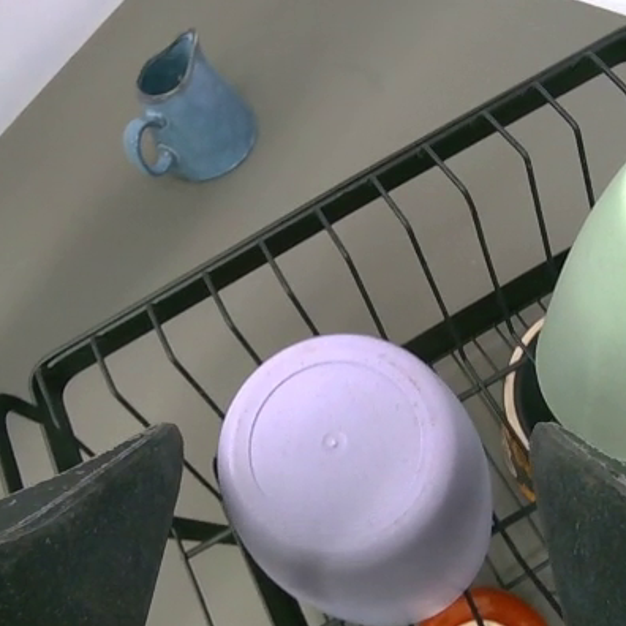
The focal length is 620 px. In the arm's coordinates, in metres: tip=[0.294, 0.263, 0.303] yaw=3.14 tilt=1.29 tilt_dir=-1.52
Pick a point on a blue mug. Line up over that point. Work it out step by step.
Blue mug: at (203, 127)
Spot straight below the gripper: (354, 436)
Error right in the image ≈ -0.176 m
Error up in the image ≈ 0.335 m
Image right, in the arm's axes = (cos(yaw), sin(yaw)) = (cos(3.14), sin(3.14)) = (-1.000, 0.002)
Image up, in the arm's axes = (-sin(yaw), cos(yaw)) = (-0.002, -1.000)
Move = error right × image right + error up × image up = -0.176 × (-1.000, 0.002) + 0.335 × (-0.002, -1.000) = (0.175, -0.335) m
New position = tip + move = (0.294, 0.263) + (0.175, -0.335) = (0.469, -0.072) m
Distance to move = √(0.175² + (-0.335)²) = 0.378 m
Lined up before moving (within 0.02 m)? 0.378 ≥ 0.02, so no
